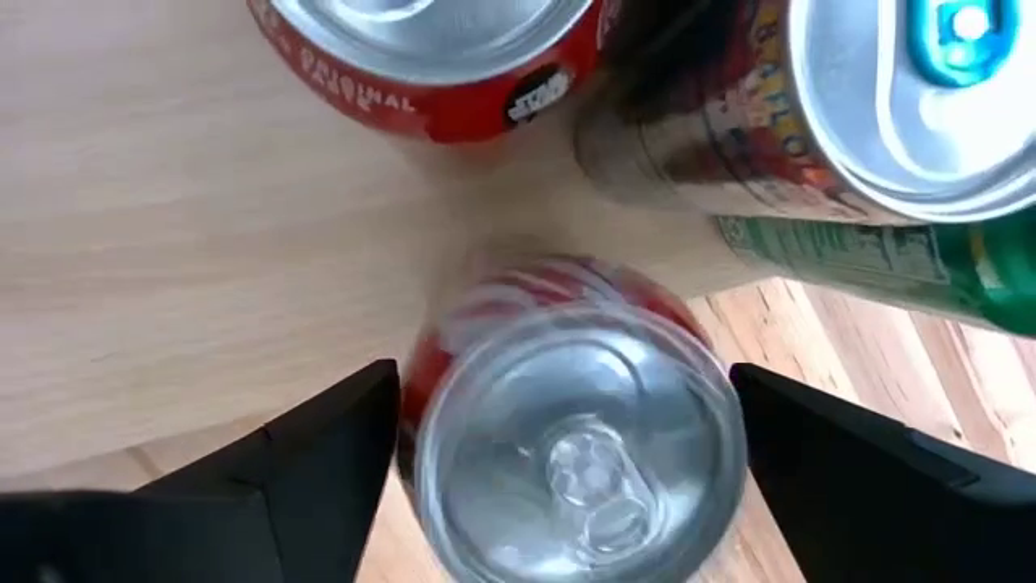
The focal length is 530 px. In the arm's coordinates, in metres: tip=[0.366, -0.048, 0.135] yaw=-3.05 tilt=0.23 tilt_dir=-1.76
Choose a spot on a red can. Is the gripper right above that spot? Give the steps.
Red can: at (575, 454)
Going straight down, the gripper lands at: (577, 380)
Offset right in the picture ≈ -0.004 m
Offset up in the picture ≈ -0.004 m
Picture right, in the arm's axes = (cos(yaw), sin(yaw)) = (cos(-3.05), sin(-3.05)) = (-0.996, -0.091)
Picture up, in the arm's axes = (-sin(yaw), cos(yaw)) = (0.091, -0.996)
Move = offset right × picture right + offset up × picture up = -0.004 × (-0.996, -0.091) + (-0.004) × (0.091, -0.996) = (0.004, 0.004) m
Target = tip + move = (0.366, -0.048) + (0.004, 0.004) = (0.370, -0.044) m
Distance to move = √(0.004² + 0.004²) = 0.006 m
Lined up (within 0.02 m)? 0.006 < 0.02, so yes
